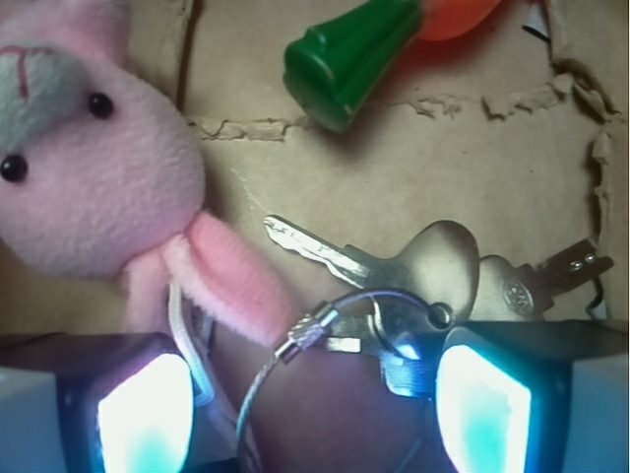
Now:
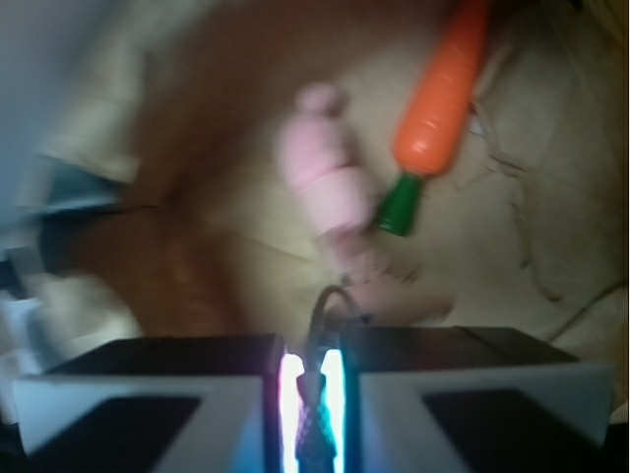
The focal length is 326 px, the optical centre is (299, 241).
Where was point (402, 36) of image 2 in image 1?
out of view
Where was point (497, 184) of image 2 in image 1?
[562, 127]
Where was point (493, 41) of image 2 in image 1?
out of view
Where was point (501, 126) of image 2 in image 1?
[570, 26]
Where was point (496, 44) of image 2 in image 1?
out of view
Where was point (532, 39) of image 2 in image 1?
out of view
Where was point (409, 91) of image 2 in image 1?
out of view
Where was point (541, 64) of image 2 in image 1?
out of view
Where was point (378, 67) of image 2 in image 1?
out of view
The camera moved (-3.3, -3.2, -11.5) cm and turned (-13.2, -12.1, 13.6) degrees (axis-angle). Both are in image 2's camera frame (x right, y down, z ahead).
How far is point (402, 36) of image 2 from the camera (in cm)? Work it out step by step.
In image 1: out of view, so can't triangulate
Estimated depth ~ 16.0 cm
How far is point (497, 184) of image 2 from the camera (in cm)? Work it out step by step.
In image 1: (562, 127)
Lens distortion: too large to triangulate
Estimated depth ~ 16.8 cm
